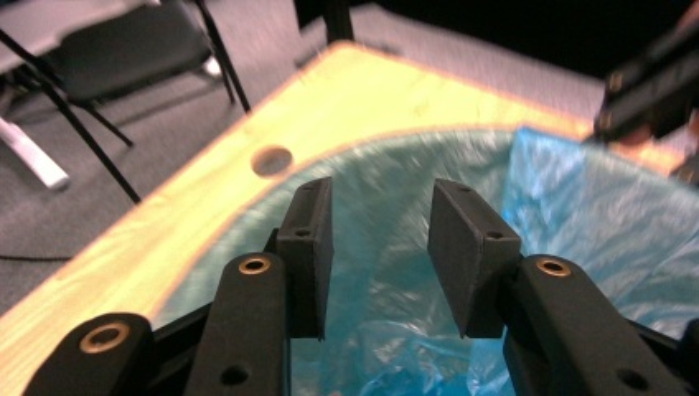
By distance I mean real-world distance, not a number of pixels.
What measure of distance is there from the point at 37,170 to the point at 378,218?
159.8cm

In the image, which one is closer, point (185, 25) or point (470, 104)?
point (470, 104)

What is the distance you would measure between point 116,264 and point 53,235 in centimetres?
107.7

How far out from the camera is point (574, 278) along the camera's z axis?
68 mm

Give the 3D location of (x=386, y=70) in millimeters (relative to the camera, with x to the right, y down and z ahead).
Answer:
(53, -184, 514)

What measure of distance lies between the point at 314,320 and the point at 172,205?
37.2cm

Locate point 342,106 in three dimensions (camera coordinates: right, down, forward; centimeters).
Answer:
(-1.0, -12.2, 47.5)

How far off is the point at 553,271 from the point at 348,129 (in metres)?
0.392

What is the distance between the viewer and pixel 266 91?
1.500 m

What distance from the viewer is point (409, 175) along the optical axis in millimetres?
160

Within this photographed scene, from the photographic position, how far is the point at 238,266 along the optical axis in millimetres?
72

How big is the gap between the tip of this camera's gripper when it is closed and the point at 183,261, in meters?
0.303

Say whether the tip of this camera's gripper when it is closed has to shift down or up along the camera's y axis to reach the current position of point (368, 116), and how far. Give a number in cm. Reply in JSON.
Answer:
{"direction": "up", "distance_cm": 11.3}

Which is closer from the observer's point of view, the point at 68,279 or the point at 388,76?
the point at 68,279

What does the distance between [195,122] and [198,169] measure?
3.649ft

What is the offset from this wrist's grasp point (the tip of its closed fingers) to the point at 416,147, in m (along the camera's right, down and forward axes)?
(0.019, -0.030, 0.043)

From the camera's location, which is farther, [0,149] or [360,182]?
[0,149]

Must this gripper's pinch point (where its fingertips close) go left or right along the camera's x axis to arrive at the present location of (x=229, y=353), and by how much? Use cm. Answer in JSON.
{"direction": "left", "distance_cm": 2.7}

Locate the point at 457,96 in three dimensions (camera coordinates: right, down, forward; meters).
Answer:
(0.141, -0.133, 0.467)

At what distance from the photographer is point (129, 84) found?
34.56 inches

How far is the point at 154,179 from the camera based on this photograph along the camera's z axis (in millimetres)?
1259

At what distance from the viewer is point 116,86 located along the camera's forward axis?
0.867 metres

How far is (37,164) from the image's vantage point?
129.8 centimetres

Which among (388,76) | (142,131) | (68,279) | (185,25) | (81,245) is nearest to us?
(68,279)

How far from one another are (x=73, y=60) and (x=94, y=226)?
52.0 cm

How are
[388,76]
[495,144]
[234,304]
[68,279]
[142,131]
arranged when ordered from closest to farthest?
1. [234,304]
2. [495,144]
3. [68,279]
4. [388,76]
5. [142,131]

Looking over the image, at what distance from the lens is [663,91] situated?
0.173 m
